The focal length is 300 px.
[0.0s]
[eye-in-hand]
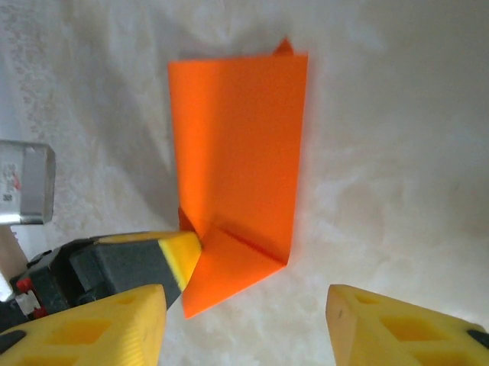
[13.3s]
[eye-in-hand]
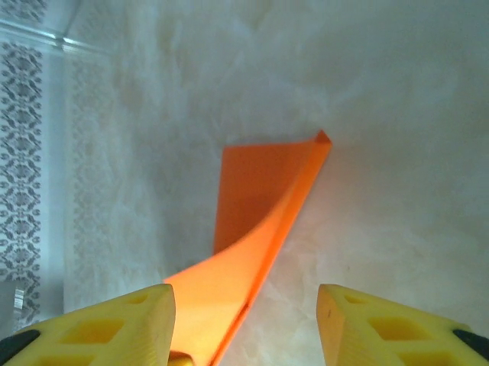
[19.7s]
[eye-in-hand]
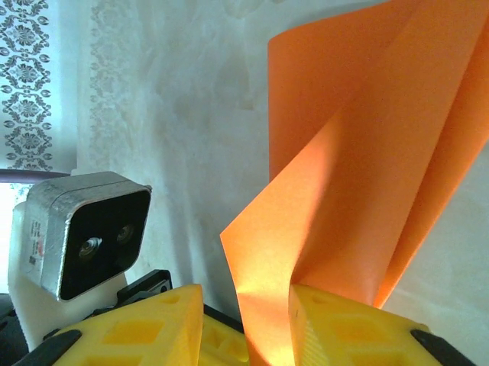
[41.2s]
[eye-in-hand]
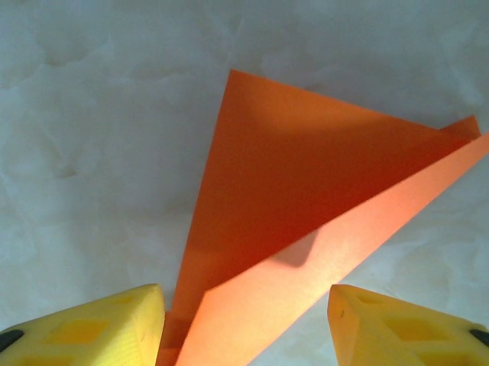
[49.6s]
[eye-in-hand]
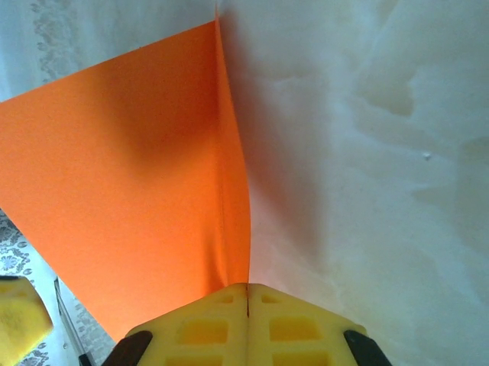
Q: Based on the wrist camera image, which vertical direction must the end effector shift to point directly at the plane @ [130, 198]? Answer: Up.
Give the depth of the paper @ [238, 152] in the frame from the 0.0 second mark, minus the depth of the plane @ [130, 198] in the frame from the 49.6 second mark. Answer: 2.4 inches.
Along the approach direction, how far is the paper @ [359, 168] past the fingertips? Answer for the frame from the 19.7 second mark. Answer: 0.3 inches.
